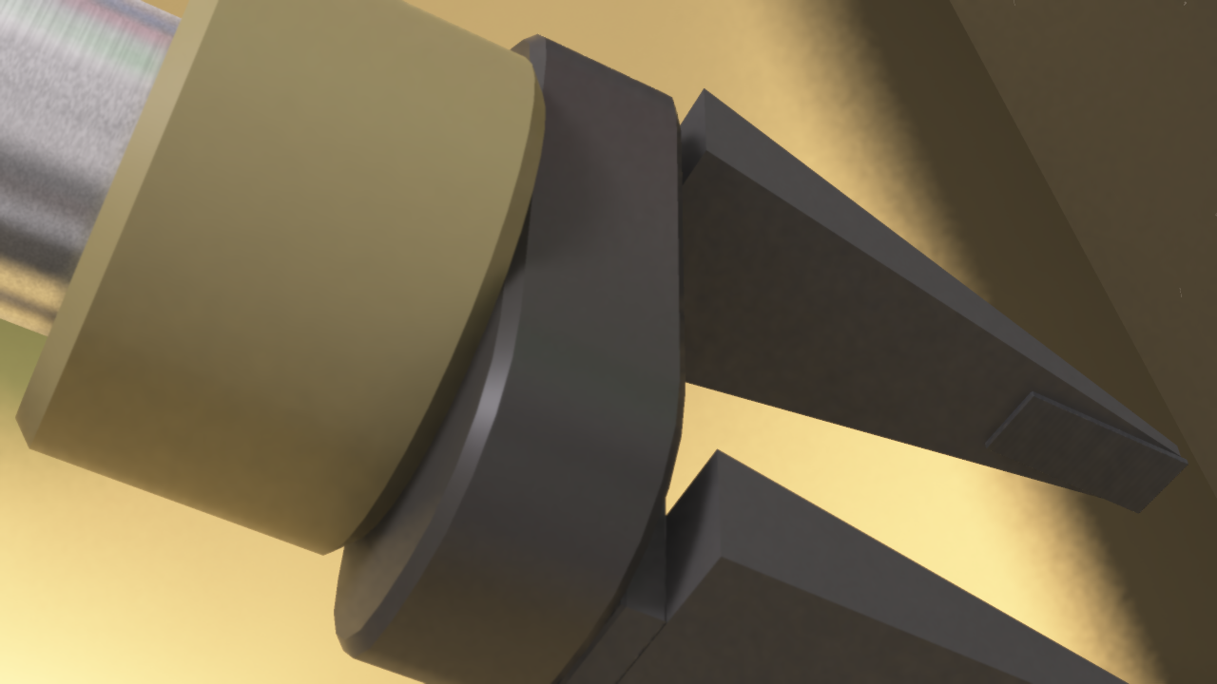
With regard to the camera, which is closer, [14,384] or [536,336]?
[536,336]

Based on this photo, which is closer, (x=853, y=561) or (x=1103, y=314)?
(x=853, y=561)

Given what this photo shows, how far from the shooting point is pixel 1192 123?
15.68 inches

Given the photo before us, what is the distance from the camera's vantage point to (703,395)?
1.438 ft

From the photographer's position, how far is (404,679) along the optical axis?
38.8 centimetres

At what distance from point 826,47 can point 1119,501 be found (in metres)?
0.248

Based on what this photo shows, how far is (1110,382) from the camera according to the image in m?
0.440

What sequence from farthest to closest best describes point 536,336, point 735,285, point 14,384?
point 14,384
point 735,285
point 536,336

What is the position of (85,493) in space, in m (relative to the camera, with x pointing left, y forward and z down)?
(0.125, 0.420, 0.036)

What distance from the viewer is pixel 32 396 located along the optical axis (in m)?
0.209

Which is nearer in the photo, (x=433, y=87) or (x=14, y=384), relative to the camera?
(x=433, y=87)

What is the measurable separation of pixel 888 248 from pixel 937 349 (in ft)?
0.062

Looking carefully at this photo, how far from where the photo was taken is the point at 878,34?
1.723ft

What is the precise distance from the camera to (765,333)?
28.4 centimetres

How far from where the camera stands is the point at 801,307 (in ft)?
0.920

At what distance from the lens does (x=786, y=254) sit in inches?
10.78

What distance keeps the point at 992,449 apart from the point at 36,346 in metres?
0.260

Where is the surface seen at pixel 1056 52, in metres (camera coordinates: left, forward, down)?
(-0.118, 0.464, -0.076)

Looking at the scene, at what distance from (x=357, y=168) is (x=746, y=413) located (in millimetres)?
243

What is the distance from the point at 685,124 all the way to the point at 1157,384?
0.208 metres

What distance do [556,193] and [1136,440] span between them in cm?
12.3

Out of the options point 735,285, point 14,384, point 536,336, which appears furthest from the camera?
point 14,384

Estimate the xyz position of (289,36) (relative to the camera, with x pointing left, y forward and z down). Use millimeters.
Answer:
(37, 205, -36)
